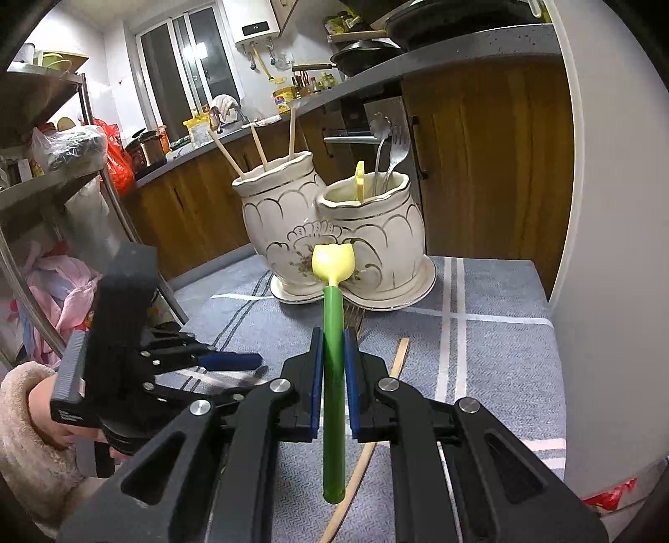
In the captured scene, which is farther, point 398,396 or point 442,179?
point 442,179

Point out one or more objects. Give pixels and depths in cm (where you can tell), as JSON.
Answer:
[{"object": "metal shelf rack", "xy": [43, 189]}, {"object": "green-handled tulip spoon", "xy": [333, 376], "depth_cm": 10.7}, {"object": "cream two-pot ceramic holder", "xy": [334, 233], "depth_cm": 20.8}]

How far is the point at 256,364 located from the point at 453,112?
1.647 ft

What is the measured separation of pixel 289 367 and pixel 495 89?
43.8 cm

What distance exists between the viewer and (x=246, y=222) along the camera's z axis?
0.782ft

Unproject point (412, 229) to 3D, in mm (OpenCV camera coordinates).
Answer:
(65, -36, 199)

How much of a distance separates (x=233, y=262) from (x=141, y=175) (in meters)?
0.873

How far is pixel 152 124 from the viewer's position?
1.466m

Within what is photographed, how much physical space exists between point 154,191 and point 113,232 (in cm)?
43.2

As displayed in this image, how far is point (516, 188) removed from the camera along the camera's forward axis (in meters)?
0.318

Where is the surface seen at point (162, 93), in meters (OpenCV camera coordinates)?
(-1.397, -1.491, 1.377)

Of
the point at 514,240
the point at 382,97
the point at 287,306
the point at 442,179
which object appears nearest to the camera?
the point at 287,306

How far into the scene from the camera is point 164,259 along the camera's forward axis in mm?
1433

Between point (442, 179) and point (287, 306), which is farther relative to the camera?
point (442, 179)

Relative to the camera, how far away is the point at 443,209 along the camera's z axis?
0.543 metres

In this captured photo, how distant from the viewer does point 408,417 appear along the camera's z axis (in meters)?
0.064

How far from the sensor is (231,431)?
6.5cm

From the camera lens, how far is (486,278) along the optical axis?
245mm
